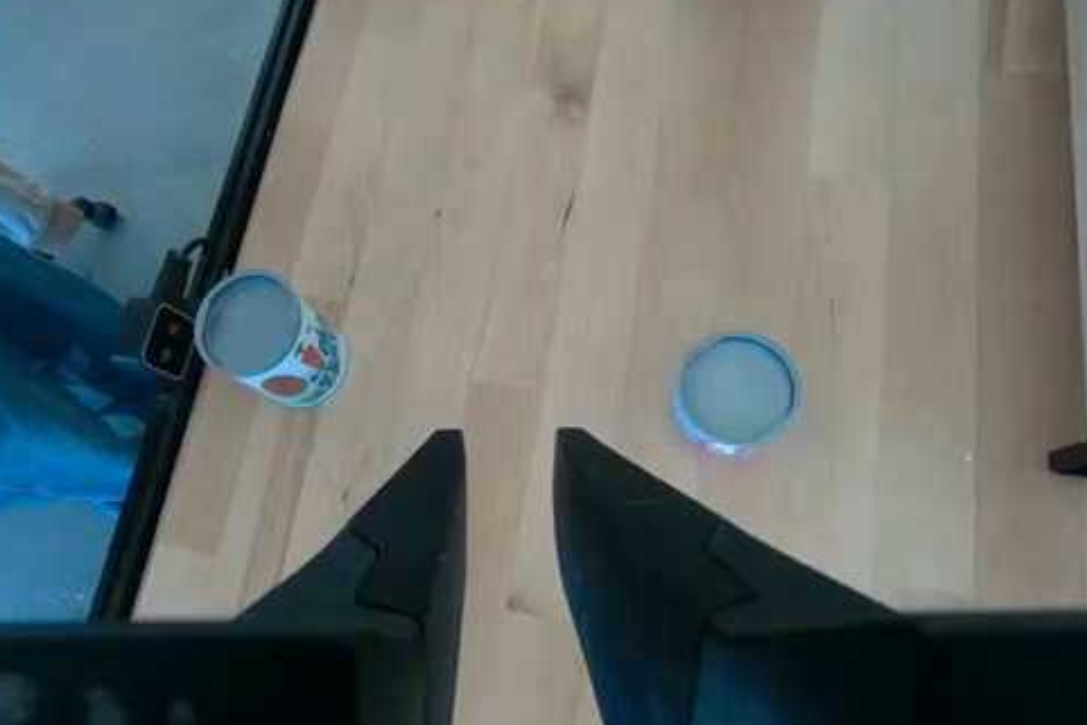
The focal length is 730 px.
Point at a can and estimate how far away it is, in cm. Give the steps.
Pixel: (267, 339)
Edges: (207, 300), (344, 374)
Apparent span = √((344 - 207)² + (374 - 300)²) = 156 px
Real span ≈ 9.8 cm
Distance from the camera = focal length × real span / apparent span = 730 × 9.8 / 156 = 45.9 cm
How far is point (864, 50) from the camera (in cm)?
47.8
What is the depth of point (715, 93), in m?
0.49
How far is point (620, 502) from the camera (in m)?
0.08
